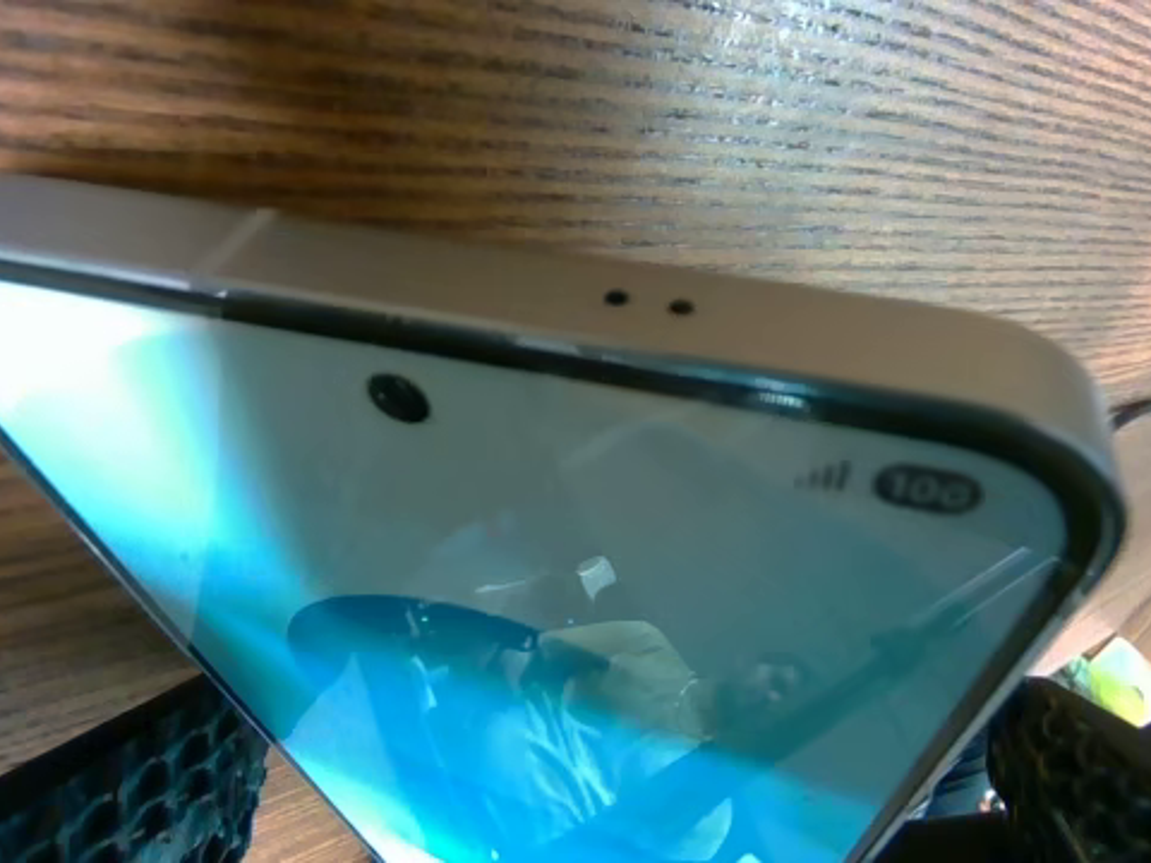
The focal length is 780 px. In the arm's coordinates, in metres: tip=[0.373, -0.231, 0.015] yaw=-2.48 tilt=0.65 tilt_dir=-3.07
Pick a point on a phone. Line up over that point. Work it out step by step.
Phone: at (617, 542)
Going straight down, the gripper lands at: (527, 545)
Error right in the image ≈ -0.007 m, ignoring height (the point only appears right of the landing spot because of the viewpoint)
Error up in the image ≈ 0.048 m
Image right, in the arm's axes = (cos(yaw), sin(yaw)) = (cos(-2.48), sin(-2.48)) = (-0.789, -0.614)
Image up, in the arm's axes = (-sin(yaw), cos(yaw)) = (0.614, -0.789)
Move = error right * image right + error up * image up = -0.007 * (-0.789, -0.614) + 0.048 * (0.614, -0.789) = (0.035, -0.034) m
New position = tip + move = (0.373, -0.231) + (0.035, -0.034) = (0.408, -0.265) m
Length of the move = sqrt(0.035^2 + (-0.034)^2) = 0.049 m
Already lined up (within 0.02 m)? 0.049 >= 0.02, so no
